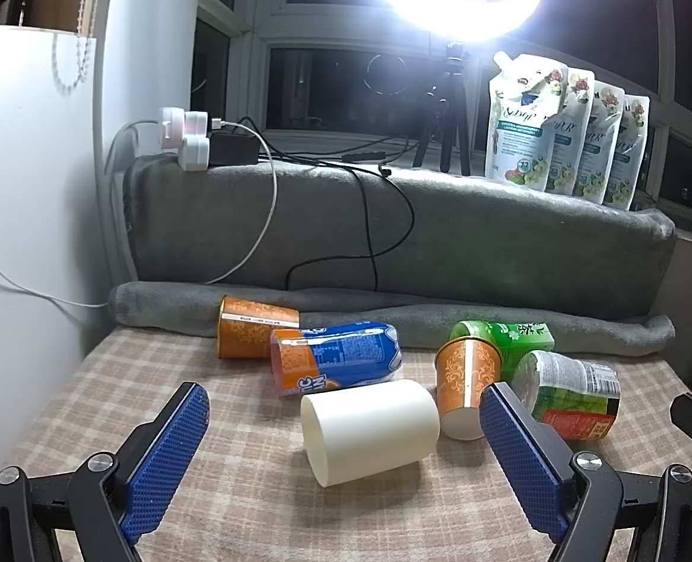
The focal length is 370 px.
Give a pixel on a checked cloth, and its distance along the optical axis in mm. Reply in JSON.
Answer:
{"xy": [209, 484], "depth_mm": 241}

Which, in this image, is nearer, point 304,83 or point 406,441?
point 406,441

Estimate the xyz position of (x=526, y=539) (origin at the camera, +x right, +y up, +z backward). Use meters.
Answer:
(0.138, -0.197, -0.203)

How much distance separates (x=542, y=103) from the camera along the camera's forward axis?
45.7 centimetres

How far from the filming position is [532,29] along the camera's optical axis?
0.898 meters

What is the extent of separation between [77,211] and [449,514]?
53.0 centimetres

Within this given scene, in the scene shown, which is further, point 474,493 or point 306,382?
point 306,382

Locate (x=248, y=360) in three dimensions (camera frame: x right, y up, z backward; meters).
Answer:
(-0.108, -0.088, -0.389)

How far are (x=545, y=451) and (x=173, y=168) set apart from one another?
46.0 centimetres

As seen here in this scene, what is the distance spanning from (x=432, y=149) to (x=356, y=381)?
1.105 feet

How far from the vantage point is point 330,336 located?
0.344 metres

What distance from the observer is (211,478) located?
0.247 meters

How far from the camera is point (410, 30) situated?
3.016 ft

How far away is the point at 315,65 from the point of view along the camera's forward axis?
1025 millimetres

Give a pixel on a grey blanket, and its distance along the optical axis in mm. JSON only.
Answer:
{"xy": [410, 239], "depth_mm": 430}

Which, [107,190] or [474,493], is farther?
[107,190]

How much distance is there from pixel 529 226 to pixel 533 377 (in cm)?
21.0

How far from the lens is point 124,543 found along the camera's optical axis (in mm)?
45

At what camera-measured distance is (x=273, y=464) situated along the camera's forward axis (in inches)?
10.62
